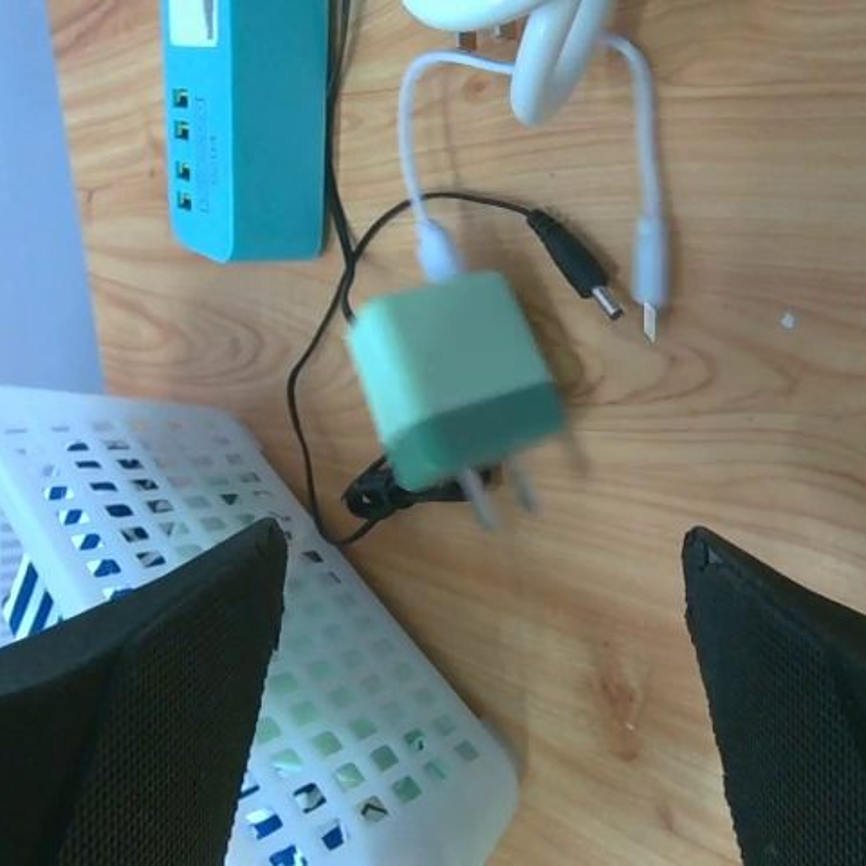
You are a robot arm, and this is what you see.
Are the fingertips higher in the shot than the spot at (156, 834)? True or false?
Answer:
true
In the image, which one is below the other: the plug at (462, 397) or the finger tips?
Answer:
the finger tips
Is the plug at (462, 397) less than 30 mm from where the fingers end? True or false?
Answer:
false
